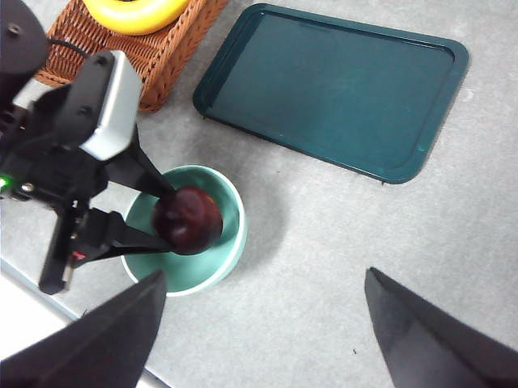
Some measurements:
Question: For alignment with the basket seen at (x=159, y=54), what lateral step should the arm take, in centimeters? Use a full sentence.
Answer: Measured left/right from the fingertips, the basket seen at (x=159, y=54) sits 11.4 centimeters left.

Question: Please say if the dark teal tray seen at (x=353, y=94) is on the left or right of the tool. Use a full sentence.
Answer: Horizontally, the dark teal tray seen at (x=353, y=94) is offset from the gripper to the right.

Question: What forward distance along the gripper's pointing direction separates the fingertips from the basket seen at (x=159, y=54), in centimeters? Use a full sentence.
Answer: The axial distance from the jaws to the basket seen at (x=159, y=54) is 31.4 centimeters.

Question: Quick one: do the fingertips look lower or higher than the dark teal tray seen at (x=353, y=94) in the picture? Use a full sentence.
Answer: In the picture, the fingertips appear lower than the dark teal tray seen at (x=353, y=94).

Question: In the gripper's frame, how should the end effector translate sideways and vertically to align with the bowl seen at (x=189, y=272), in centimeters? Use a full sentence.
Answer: The in-plane displacement from the gripper axis to the bowl seen at (x=189, y=272) amounts to 7.3 centimeters left and 12.5 centimeters down.

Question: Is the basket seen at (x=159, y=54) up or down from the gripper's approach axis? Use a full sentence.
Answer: To aim directly at the basket seen at (x=159, y=54), the end effector must shift, in its own frame, up.

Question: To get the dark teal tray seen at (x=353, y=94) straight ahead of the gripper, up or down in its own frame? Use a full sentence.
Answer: In the end effector's frame, pointing straight at the dark teal tray seen at (x=353, y=94) requires the gripper to move up.

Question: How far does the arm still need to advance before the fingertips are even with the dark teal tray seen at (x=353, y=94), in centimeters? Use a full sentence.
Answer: Counting only the direction the gripper points, the dark teal tray seen at (x=353, y=94) is ahead of the jaw tips by 28.5 centimeters.

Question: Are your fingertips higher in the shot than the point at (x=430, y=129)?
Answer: No.

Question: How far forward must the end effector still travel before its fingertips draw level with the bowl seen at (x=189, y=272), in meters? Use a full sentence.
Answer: Along where the gripper points, the separation between its tips and the bowl seen at (x=189, y=272) is 0.193 meters.

